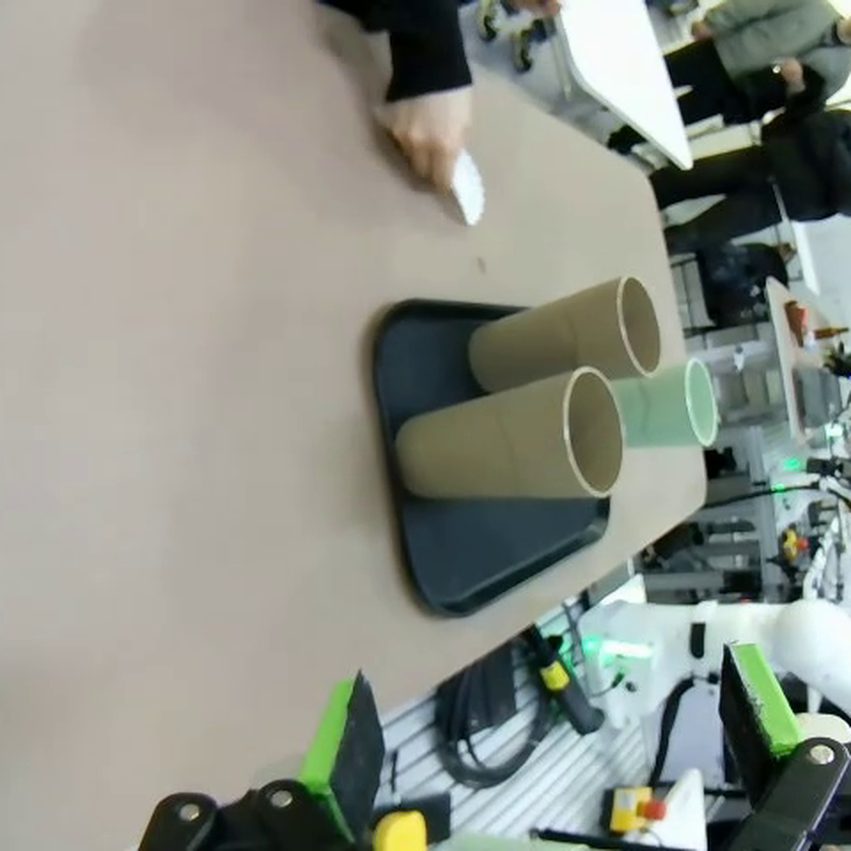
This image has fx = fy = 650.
Is it the tan cup located at (x=543, y=438) or the black tray that's farther from the camera?
=> the black tray
I'm about to grab the tan cup located at (x=543, y=438). How wide is it?
=> around 7.2 cm
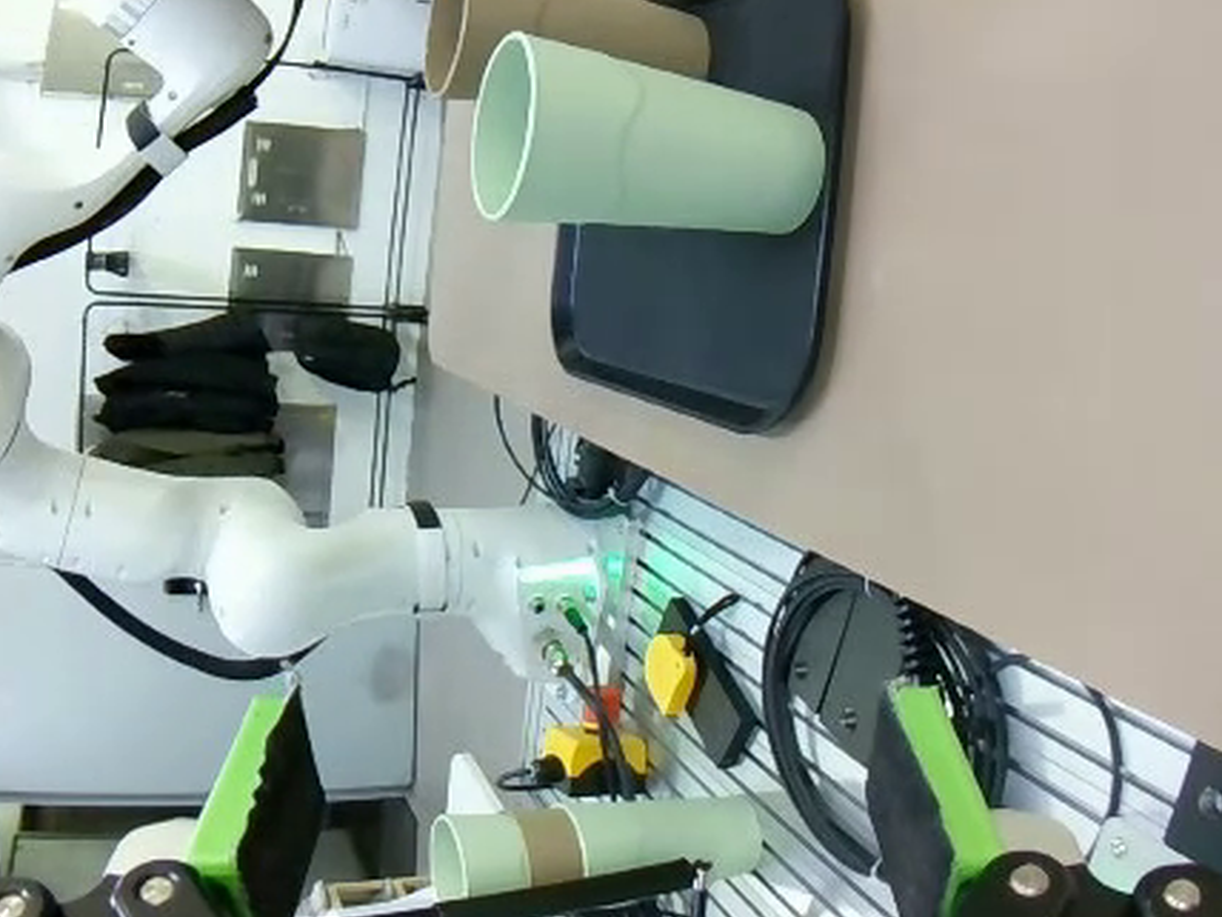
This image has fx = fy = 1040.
Is it the tray or the mint cup located at (x=592, y=138) that's farther from the camera?
=> the tray
I'm about to grab the mint cup located at (x=592, y=138). How wide is it?
=> around 7.2 cm
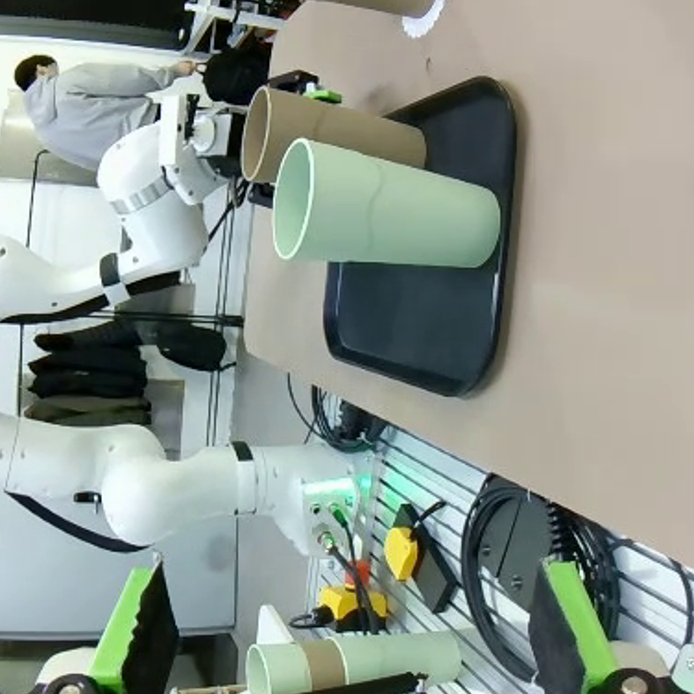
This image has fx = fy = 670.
I'm about to grab the green cup. How wide is it?
=> around 7.1 cm
